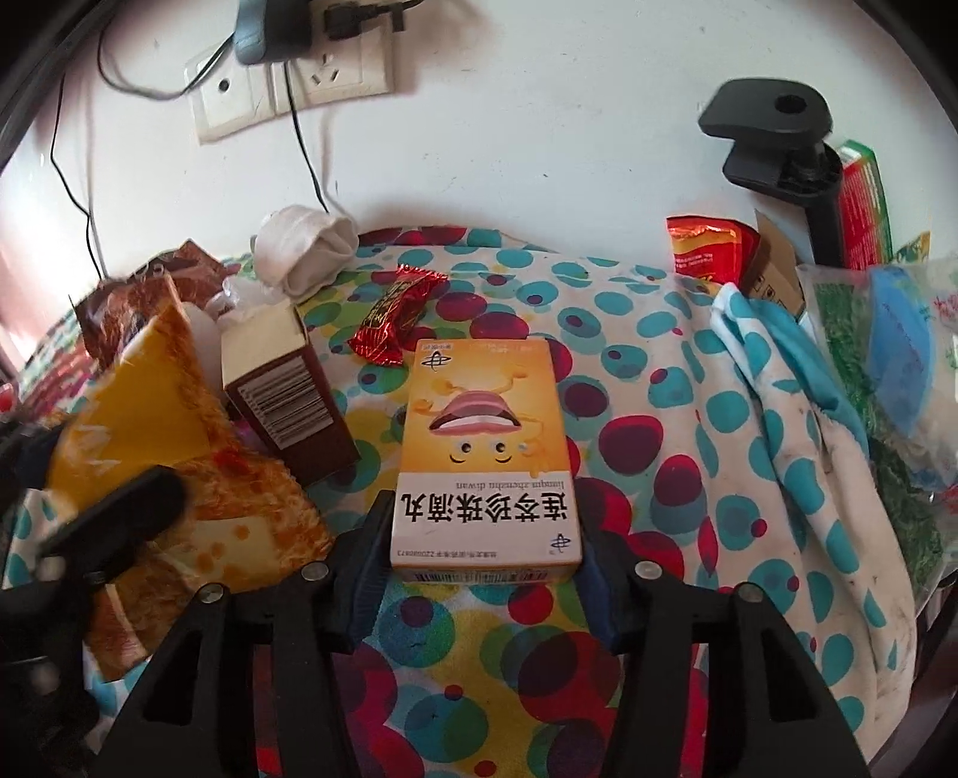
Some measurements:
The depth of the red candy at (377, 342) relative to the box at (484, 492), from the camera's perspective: farther.
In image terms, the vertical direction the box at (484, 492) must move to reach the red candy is up.
